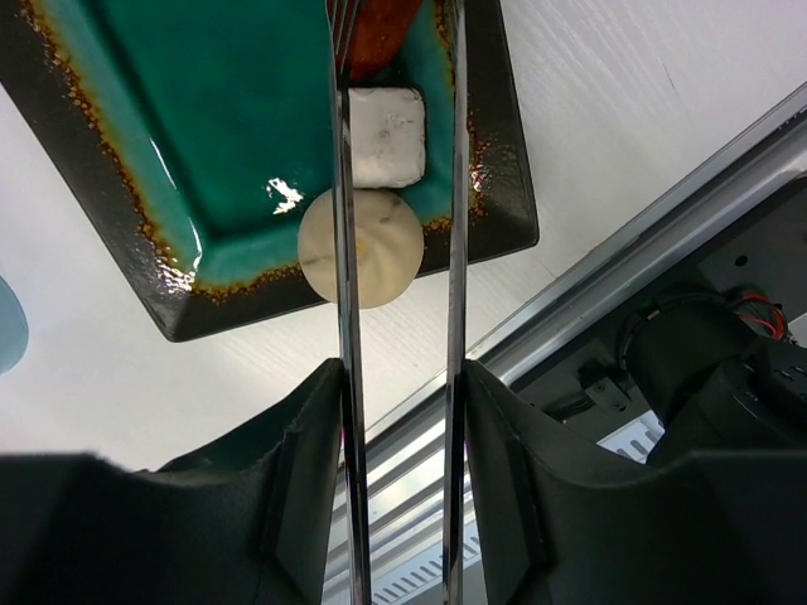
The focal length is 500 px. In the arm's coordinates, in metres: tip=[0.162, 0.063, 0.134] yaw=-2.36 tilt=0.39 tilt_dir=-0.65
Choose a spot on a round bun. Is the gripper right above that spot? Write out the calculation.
Round bun: pixel (378, 246)
Where the gripper would land: (415, 263)
Gap right in the picture ≈ -0.016 m
Gap up in the picture ≈ 0.010 m
Picture right, in the arm's axes = (cos(yaw), sin(yaw)) = (cos(-2.36), sin(-2.36)) = (-0.710, -0.704)
Picture up, in the arm's axes = (-sin(yaw), cos(yaw)) = (0.704, -0.710)
Move = gap right * picture right + gap up * picture up = -0.016 * (-0.710, -0.704) + 0.010 * (0.704, -0.710) = (0.018, 0.004) m
Target = tip + move = (0.162, 0.063) + (0.018, 0.004) = (0.180, 0.067) m
Length of the move = sqrt(0.018^2 + 0.004^2) = 0.018 m
Lined up (within 0.02 m)? 0.018 < 0.02, so yes
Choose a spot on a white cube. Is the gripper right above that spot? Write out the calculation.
White cube: pixel (388, 136)
Where the gripper would land: (415, 263)
Gap right in the picture ≈ -0.012 m
Gap up in the picture ≈ 0.054 m
Picture right, in the arm's axes = (cos(yaw), sin(yaw)) = (cos(-2.36), sin(-2.36)) = (-0.710, -0.704)
Picture up, in the arm's axes = (-sin(yaw), cos(yaw)) = (0.704, -0.710)
Move = gap right * picture right + gap up * picture up = -0.012 * (-0.710, -0.704) + 0.054 * (0.704, -0.710) = (0.047, -0.030) m
Target = tip + move = (0.162, 0.063) + (0.047, -0.030) = (0.209, 0.033) m
Length of the move = sqrt(0.047^2 + (-0.030)^2) = 0.056 m
Lined up (within 0.02 m)? 0.056 >= 0.02, so no
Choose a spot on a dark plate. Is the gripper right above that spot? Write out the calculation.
Dark plate: pixel (189, 164)
Where the gripper would land: (415, 263)
Gap right in the picture ≈ -0.110 m
Gap up in the picture ≈ 0.038 m
Picture right, in the arm's axes = (cos(yaw), sin(yaw)) = (cos(-2.36), sin(-2.36)) = (-0.710, -0.704)
Picture up, in the arm's axes = (-sin(yaw), cos(yaw)) = (0.704, -0.710)
Move = gap right * picture right + gap up * picture up = -0.110 * (-0.710, -0.704) + 0.038 * (0.704, -0.710) = (0.105, 0.050) m
Target = tip + move = (0.162, 0.063) + (0.105, 0.050) = (0.267, 0.113) m
Length of the move = sqrt(0.105^2 + 0.050^2) = 0.116 m
Lined up (within 0.02 m)? 0.116 >= 0.02, so no
